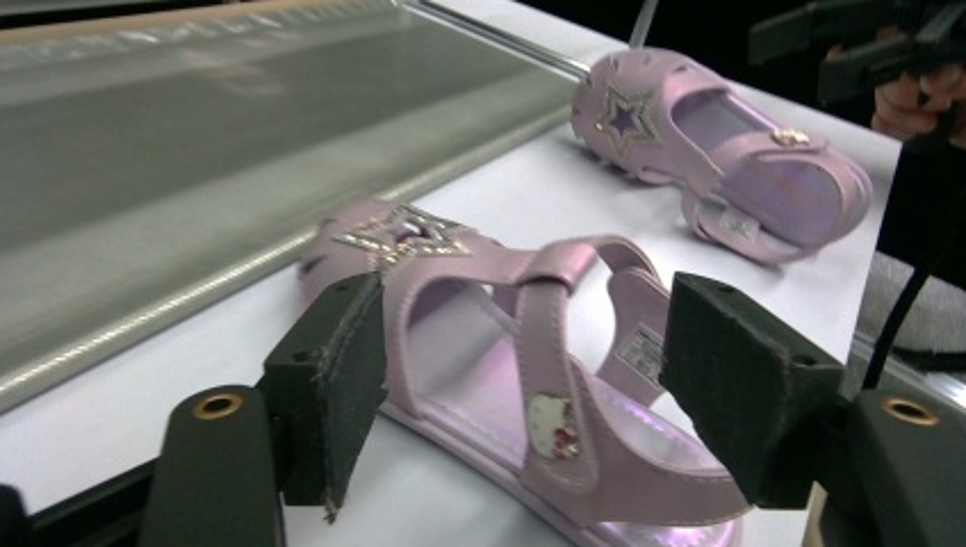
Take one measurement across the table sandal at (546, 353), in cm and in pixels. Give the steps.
Physical size ≈ 8.2 cm
Opposite edges: (472, 463), (623, 240)
Size in pixels = √((623 - 472)² + (463 - 240)²) = 269 px
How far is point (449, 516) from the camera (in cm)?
15.1
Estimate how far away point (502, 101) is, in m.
0.365
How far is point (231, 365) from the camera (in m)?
0.177
